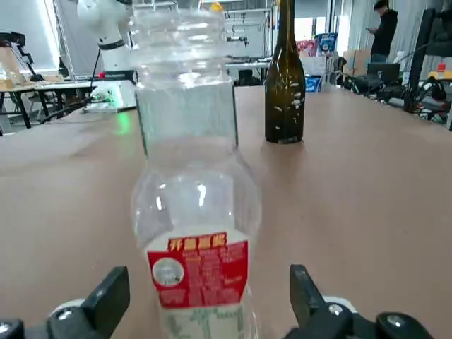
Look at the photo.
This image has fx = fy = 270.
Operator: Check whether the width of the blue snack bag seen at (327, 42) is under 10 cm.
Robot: yes
